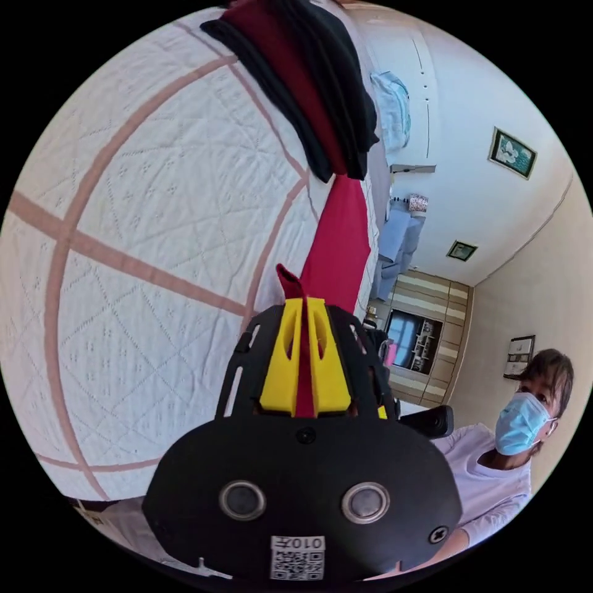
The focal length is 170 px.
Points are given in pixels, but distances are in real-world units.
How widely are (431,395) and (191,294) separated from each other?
461.7 cm

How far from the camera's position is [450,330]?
9.787 ft

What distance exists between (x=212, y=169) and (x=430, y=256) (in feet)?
12.896

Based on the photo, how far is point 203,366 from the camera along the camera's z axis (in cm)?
15.0

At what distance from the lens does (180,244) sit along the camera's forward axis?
0.359ft

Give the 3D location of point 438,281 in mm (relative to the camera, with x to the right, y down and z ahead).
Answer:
(3332, -508, 3296)

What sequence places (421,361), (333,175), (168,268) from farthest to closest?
1. (421,361)
2. (333,175)
3. (168,268)

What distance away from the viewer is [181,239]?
109mm

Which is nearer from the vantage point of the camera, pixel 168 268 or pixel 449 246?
pixel 168 268

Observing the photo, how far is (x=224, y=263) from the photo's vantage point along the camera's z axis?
0.494ft

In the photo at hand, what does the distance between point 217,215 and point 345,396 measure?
15.9 cm

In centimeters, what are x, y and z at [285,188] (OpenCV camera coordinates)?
(-1.5, -14.1, 18.5)

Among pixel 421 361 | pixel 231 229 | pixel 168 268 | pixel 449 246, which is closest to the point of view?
pixel 168 268

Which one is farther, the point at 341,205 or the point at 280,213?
the point at 341,205

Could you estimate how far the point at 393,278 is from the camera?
3349 mm

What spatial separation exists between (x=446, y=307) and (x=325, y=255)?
4.373 m

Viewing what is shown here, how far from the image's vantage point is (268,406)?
0.202 feet

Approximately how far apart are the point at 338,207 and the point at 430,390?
174.49 inches

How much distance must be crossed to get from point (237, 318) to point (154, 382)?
105 mm

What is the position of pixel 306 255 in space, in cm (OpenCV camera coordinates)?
(1.4, -7.8, 27.9)

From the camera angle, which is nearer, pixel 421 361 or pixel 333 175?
pixel 333 175

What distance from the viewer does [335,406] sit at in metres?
0.061

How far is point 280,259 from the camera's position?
8.68 inches
